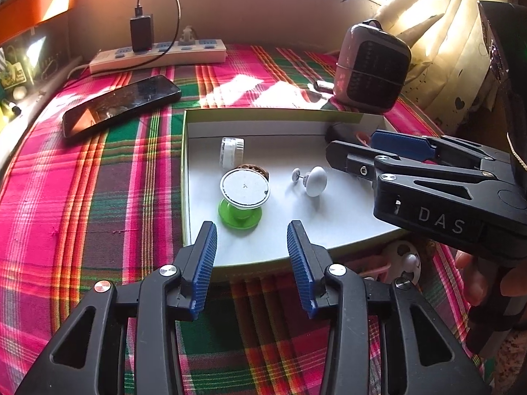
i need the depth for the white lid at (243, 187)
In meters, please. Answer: I'd say 0.151 m.
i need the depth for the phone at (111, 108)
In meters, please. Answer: I'd say 0.230 m.
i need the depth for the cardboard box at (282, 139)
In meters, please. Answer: I'd say 0.239 m.
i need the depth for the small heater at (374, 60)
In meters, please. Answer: I'd say 0.259 m.
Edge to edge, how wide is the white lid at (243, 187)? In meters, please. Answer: Looks like 0.033 m.
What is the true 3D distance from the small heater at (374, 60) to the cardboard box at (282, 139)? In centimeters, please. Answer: The distance is about 18.8 cm.
